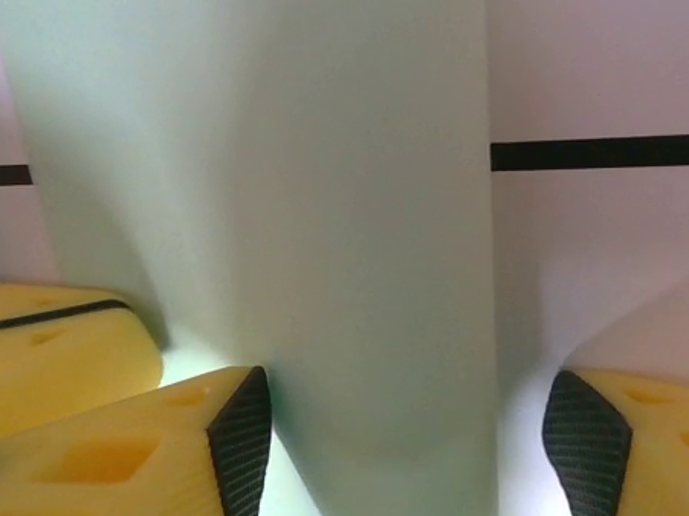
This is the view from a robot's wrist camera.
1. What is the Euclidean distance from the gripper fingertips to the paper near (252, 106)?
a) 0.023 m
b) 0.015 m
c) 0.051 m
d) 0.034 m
c) 0.051 m
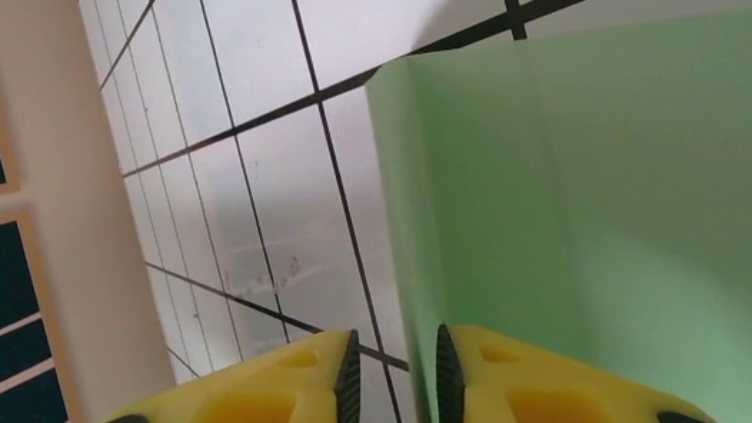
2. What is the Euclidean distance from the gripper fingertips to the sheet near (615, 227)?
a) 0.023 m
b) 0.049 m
b) 0.049 m
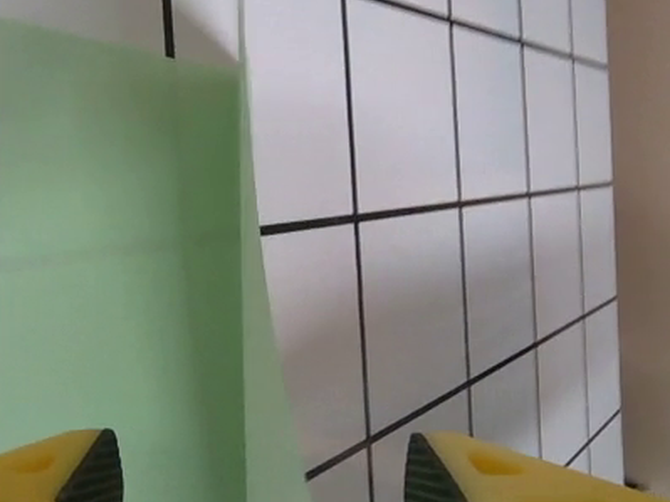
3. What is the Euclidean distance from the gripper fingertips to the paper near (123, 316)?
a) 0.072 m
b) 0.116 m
b) 0.116 m
